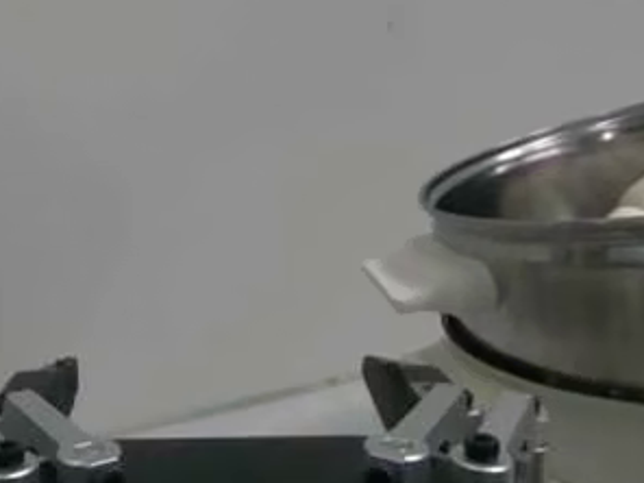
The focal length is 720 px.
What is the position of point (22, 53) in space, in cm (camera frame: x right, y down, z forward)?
(-28.2, -17.8, 63.2)

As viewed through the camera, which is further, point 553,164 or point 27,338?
point 27,338

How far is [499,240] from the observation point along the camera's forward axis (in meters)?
0.32

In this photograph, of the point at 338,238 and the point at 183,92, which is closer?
the point at 183,92

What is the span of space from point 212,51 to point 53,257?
256 mm

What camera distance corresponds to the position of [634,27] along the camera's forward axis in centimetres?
70.6

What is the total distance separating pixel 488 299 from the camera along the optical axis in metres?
0.34

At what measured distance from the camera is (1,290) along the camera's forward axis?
26.71 inches

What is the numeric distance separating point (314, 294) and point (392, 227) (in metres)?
0.10

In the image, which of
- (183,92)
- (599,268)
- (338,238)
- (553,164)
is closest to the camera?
(599,268)

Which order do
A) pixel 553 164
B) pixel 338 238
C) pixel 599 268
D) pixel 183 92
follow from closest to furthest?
pixel 599 268
pixel 553 164
pixel 183 92
pixel 338 238

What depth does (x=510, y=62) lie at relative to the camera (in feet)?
2.29

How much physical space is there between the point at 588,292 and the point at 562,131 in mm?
243

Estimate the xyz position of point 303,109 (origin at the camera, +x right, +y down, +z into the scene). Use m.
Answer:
(-0.019, -0.125, 0.682)

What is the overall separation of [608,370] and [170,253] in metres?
0.47

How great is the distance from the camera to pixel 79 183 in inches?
26.24

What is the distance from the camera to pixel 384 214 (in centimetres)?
71.5

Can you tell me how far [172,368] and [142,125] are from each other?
24.8 cm

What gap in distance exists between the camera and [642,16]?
2.313 ft

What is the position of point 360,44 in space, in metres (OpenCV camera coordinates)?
(0.033, -0.183, 0.676)

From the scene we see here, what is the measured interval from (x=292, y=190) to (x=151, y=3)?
0.22 meters

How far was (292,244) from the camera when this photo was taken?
0.71 meters

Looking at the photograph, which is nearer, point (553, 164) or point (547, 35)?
point (553, 164)
